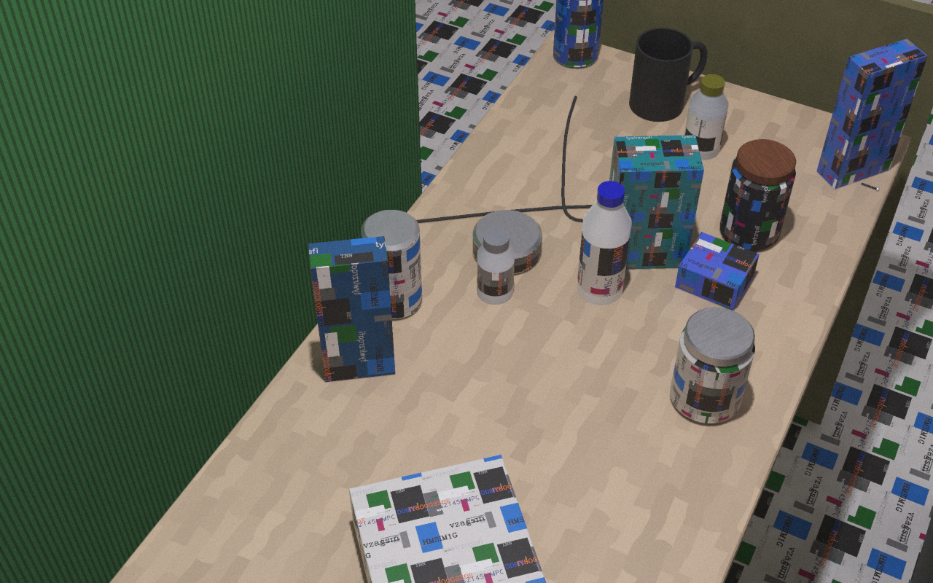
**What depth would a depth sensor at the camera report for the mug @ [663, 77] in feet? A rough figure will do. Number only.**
5

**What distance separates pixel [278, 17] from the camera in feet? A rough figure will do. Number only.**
5

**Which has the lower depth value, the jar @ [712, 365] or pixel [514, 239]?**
jar @ [712, 365]

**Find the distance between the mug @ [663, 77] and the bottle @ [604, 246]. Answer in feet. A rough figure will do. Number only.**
1

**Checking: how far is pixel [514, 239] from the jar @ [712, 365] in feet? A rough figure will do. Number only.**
1

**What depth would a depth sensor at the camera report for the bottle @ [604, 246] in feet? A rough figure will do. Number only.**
5

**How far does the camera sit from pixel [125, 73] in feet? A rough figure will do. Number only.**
4

